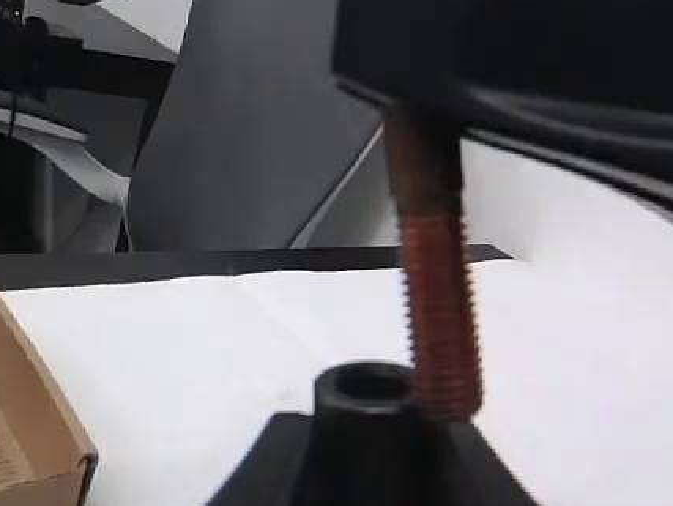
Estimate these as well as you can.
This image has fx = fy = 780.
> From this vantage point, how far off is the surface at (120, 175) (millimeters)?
It's 1304 mm away.
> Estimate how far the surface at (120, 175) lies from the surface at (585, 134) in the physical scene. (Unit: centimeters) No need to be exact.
Looks like 129 cm.
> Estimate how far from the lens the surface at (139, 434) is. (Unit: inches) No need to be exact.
Roughly 16 in.
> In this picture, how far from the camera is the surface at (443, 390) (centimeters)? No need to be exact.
Looks like 10 cm.
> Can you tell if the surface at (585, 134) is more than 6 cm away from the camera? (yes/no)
yes
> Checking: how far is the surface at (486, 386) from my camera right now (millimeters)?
Close to 571 mm.
